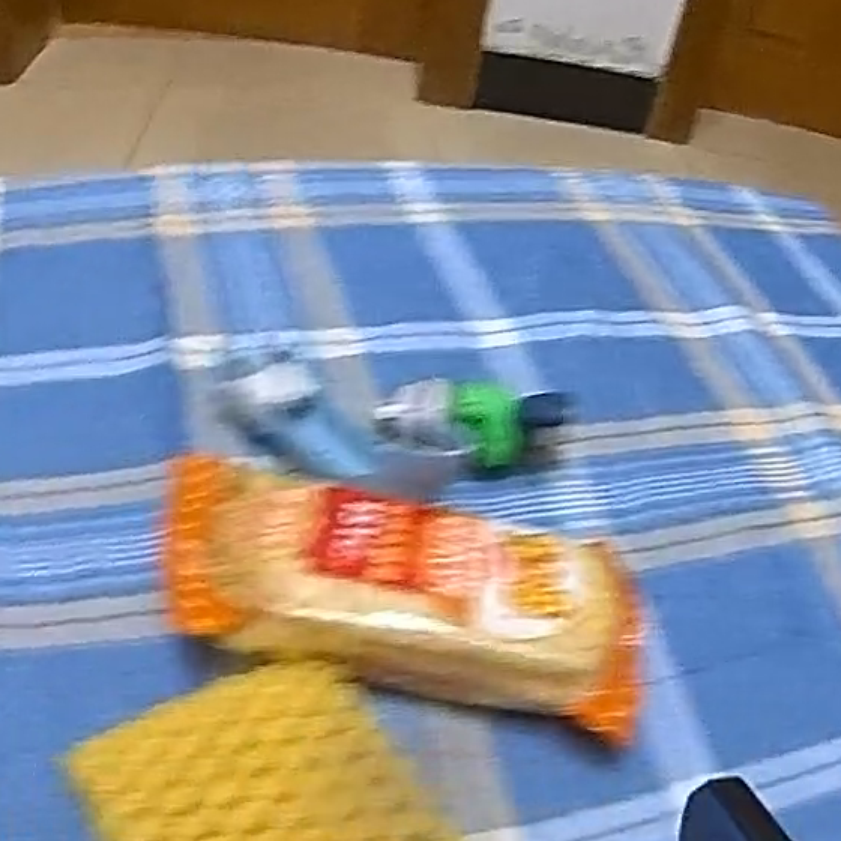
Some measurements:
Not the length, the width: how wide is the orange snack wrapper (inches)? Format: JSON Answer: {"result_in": 1.5}
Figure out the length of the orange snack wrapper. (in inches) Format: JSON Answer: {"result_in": 3.9}
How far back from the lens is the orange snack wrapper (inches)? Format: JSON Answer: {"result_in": 6.8}
